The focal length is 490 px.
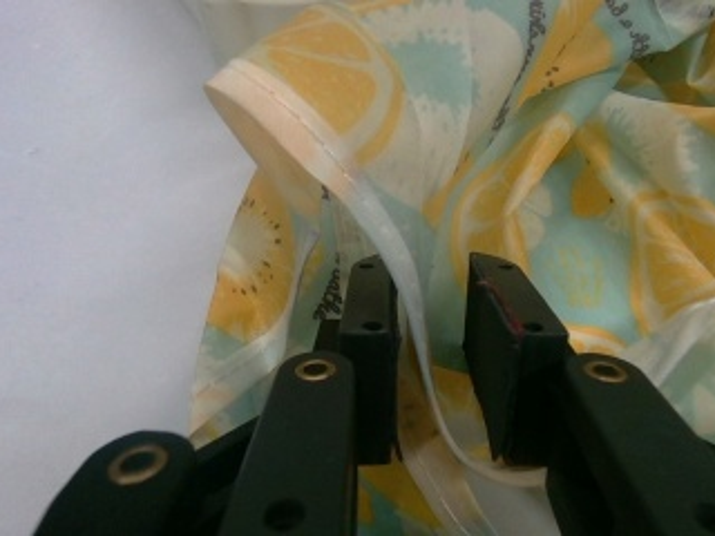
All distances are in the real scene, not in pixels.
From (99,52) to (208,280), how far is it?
0.365 ft

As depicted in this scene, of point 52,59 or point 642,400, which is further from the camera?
point 52,59

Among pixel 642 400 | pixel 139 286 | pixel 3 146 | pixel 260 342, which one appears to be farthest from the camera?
pixel 3 146

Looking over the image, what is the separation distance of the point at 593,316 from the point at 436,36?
6.2 cm

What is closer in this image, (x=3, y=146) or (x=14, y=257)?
(x=14, y=257)

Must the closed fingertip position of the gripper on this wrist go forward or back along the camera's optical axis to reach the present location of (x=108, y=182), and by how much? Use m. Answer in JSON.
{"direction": "forward", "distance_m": 0.031}

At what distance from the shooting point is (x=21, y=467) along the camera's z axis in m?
0.101

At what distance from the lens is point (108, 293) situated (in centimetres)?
12.2

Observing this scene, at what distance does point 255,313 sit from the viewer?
95 mm

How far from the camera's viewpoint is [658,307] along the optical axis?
0.309ft

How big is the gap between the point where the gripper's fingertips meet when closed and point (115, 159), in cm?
10.3

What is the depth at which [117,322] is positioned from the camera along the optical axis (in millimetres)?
118

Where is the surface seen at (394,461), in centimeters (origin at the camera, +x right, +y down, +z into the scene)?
(0.6, 3.2, 8.0)

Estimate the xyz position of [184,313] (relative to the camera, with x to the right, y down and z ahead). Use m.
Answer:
(-0.041, 0.011, 0.118)

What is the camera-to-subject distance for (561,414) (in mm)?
66

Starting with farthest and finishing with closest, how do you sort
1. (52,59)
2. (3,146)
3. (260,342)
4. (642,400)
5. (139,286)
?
(52,59) → (3,146) → (139,286) → (260,342) → (642,400)

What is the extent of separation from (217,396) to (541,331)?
6.0 cm

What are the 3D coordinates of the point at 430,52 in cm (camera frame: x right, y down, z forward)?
(1.2, -3.5, 7.7)

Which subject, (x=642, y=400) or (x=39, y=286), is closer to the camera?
(x=642, y=400)

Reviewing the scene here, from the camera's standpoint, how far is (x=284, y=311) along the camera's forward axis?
0.303 ft

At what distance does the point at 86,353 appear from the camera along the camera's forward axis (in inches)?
4.48

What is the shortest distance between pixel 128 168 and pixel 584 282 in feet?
0.419

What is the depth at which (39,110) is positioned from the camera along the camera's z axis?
16.1 cm

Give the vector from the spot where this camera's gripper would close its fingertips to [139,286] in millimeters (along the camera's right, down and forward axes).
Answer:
(-70, -2, 11)

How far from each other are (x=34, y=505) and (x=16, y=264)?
0.204 feet

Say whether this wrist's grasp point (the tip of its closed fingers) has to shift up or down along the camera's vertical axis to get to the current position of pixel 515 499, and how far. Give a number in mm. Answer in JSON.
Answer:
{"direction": "down", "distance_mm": 30}

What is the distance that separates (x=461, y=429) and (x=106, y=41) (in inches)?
7.19
